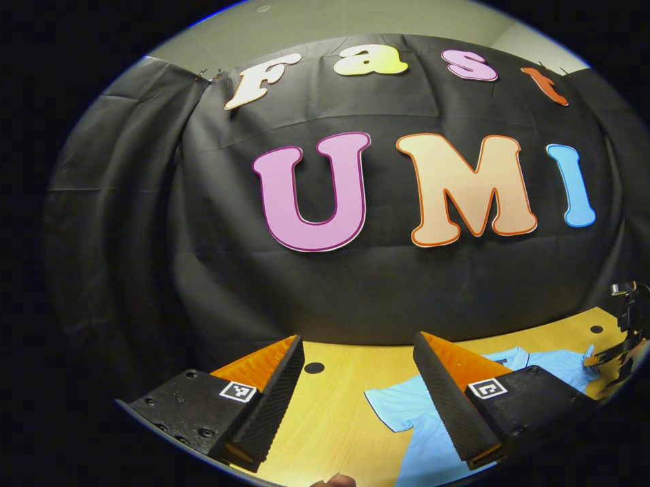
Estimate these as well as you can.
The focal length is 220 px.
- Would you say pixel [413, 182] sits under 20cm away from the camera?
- no
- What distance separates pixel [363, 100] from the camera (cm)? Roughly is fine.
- The camera is 45cm from pixel [363, 100].
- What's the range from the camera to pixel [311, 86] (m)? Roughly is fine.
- It's about 0.50m away.
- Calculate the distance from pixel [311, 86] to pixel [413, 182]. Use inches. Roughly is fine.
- Approximately 19in.
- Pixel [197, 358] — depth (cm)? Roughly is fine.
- 57cm from the camera.
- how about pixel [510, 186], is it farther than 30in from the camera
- no
